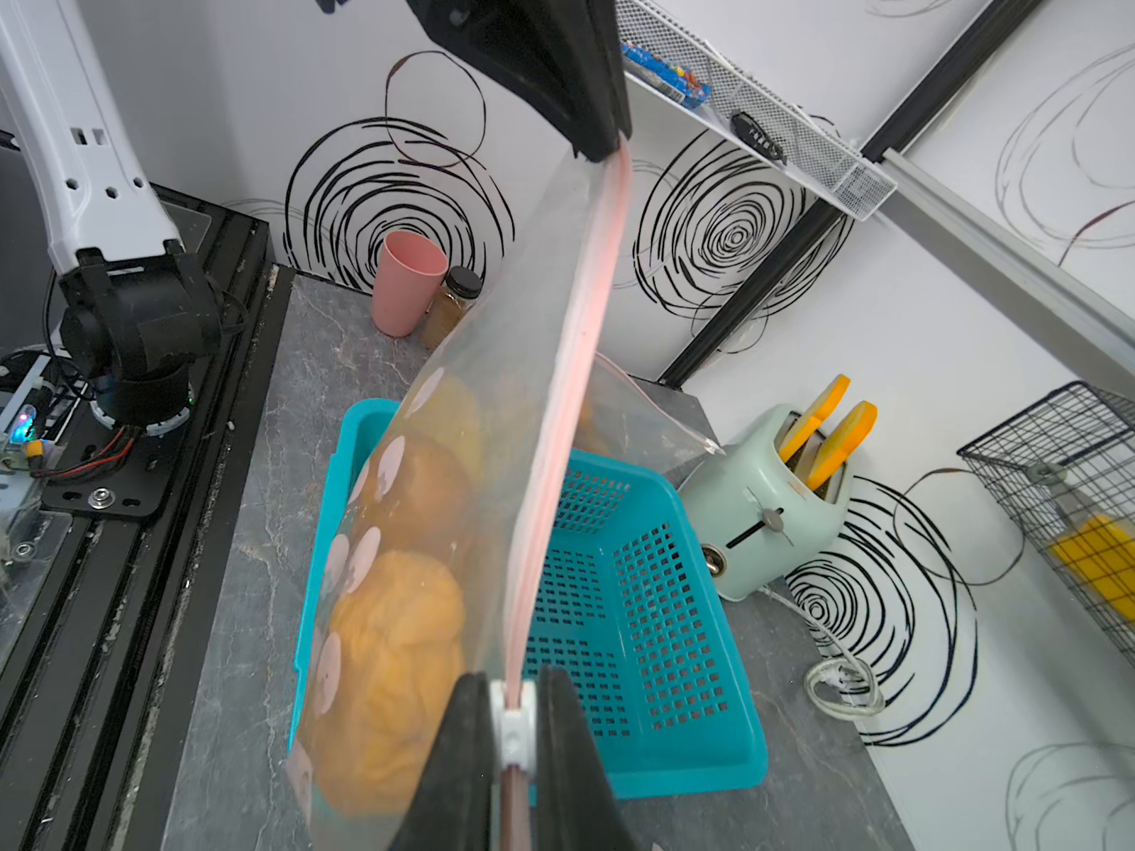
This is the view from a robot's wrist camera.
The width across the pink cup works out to seven centimetres.
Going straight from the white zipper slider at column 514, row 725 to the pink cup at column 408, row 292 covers fifty-three centimetres.
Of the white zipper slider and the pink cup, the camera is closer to the white zipper slider.
